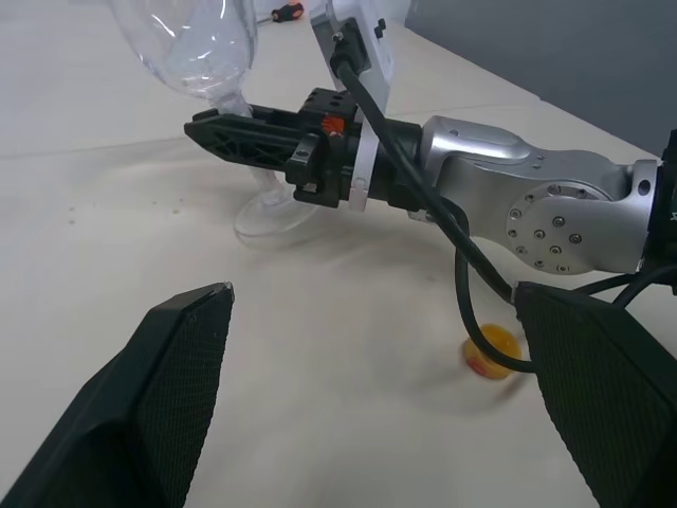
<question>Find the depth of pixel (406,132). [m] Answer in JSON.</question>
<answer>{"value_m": 0.232}</answer>
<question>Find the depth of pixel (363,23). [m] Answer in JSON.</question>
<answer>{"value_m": 0.196}</answer>
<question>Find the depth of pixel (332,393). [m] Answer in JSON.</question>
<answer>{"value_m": 0.217}</answer>
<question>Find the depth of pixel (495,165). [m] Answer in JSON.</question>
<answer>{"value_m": 0.220}</answer>
